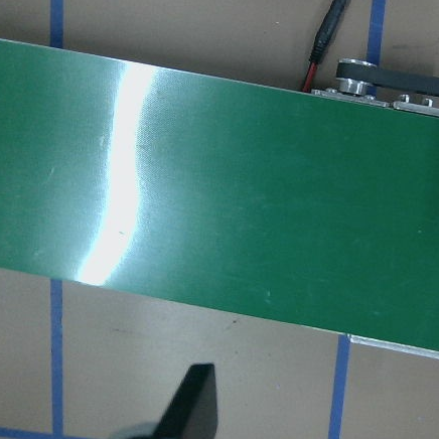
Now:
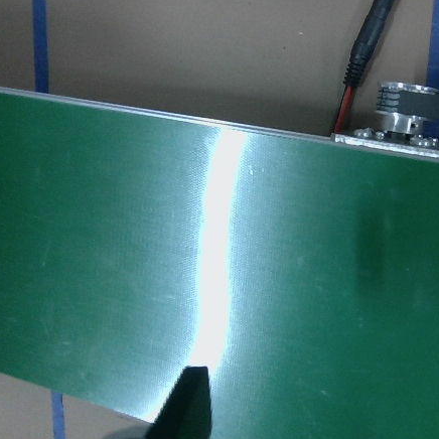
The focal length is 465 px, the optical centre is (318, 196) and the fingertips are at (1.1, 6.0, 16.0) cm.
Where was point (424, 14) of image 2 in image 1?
[365, 16]
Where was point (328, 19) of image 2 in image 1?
[298, 14]
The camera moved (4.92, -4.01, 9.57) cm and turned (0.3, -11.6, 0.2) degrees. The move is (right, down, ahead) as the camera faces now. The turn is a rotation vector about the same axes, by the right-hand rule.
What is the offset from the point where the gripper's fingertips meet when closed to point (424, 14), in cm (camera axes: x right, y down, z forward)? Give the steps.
Match in image 1: (365, 16)
Lens distortion: small
With the camera's turn undone = (365, 16) rotated by (-0.3, 11.6, -0.2) degrees = (463, 11)
Shift in x = 463 - 424 = 39 px
Pixels from centre = 463 - 318 = 145 px
Depth = (focal length * move right - pixels from centre * move ahead) / shift = (465 * 4.92 - 145 * 9.57) / 39 = (2287.8 - 1387.65) / 39 = 900.15 / 39 = 23.1 cm
Right of the camera = (x - centre x) * depth / focal length = (424 - 318) * 23.1 / 465 = 5.3 cm
Down from the camera = (y - centre y) * depth / focal length = (14 - 196) * 23.1 / 465 = -9.0 cm
From the fingertips = (right, down, depth) - fingertips = (5.3, -9.0, 23.1) - (1.1, 6.0, 16.0) = (4.2, -15.0, 7.1) cm
Between the fingers? no
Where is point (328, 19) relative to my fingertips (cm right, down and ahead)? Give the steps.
Match in image 1: (298, 14)
Lens distortion: small
With the camera's turn undone = (298, 14) rotated by (-0.3, 11.6, -0.2) degrees = (392, 15)
Shift in x = 392 - 328 = 64 px
Pixels from centre = 392 - 318 = 74 px
Depth = (focal length * move right - pixels from centre * move ahead) / shift = (465 * 4.92 - 74 * 9.57) / 64 = (2287.8 - 708.18) / 64 = 1579.62 / 64 = 24.7 cm
Right of the camera = (x - centre x) * depth / focal length = (328 - 318) * 24.7 / 465 = 0.5 cm
Down from the camera = (y - centre y) * depth / focal length = (19 - 196) * 24.7 / 465 = -9.4 cm
From the fingertips = (right, down, depth) - fingertips = (0.5, -9.4, 24.7) - (1.1, 6.0, 16.0) = (-0.6, -15.4, 8.7) cm
Between the fingers? no
